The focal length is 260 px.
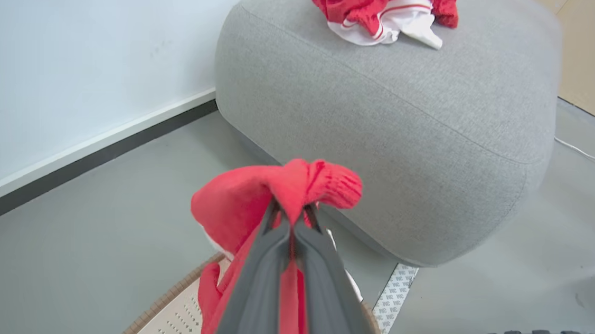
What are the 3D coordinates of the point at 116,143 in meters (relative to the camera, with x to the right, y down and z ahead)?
(-0.419, -0.055, 0.563)

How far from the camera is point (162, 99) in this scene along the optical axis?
605 millimetres

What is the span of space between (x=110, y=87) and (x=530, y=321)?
98.1cm

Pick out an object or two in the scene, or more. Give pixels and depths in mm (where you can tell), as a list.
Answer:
- basket [173, 321]: 283 mm
- seat [396, 130]: 342 mm
- garment [259, 194]

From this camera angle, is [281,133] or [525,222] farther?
[525,222]

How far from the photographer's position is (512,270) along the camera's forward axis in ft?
1.906

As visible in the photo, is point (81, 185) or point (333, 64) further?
point (81, 185)

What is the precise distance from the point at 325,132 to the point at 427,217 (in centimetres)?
18.7

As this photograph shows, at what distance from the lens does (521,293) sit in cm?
54.6

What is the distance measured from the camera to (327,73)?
1.236 ft

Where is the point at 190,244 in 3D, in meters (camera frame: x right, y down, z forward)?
(-0.214, 0.156, 0.495)

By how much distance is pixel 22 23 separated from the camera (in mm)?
333

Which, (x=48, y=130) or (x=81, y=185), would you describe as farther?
(x=81, y=185)

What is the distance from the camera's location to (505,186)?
31.4cm

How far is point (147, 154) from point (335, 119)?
1.642ft

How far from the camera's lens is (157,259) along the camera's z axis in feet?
1.521

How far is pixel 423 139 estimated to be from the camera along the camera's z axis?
1.088ft

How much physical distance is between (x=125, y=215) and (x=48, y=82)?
10.92 inches
